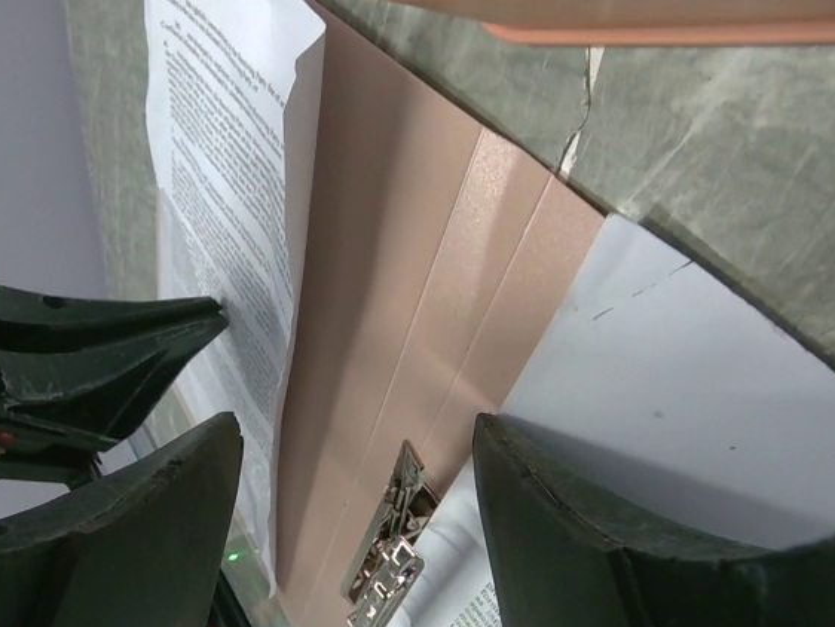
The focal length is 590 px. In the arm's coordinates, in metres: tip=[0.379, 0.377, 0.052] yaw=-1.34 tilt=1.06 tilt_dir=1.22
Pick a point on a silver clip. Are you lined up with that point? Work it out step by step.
Silver clip: pixel (385, 568)
Where the gripper would land, going straight down: (444, 398)
Offset right in the image ~ -0.022 m
Offset up in the image ~ -0.074 m
Image right, in the arm's axes = (cos(yaw), sin(yaw)) = (cos(-1.34), sin(-1.34)) = (0.229, -0.973)
Image up, in the arm's axes = (-sin(yaw), cos(yaw)) = (0.973, 0.229)
Move = offset right * image right + offset up * image up = -0.022 * (0.229, -0.973) + (-0.074) * (0.973, 0.229) = (-0.077, 0.004) m
Goal = tip + move = (0.379, 0.377) + (-0.077, 0.004) = (0.302, 0.381) m
Distance to move = sqrt((-0.077)**2 + 0.004**2) = 0.077 m
Lined up (within 0.02 m)? 0.077 >= 0.02, so no
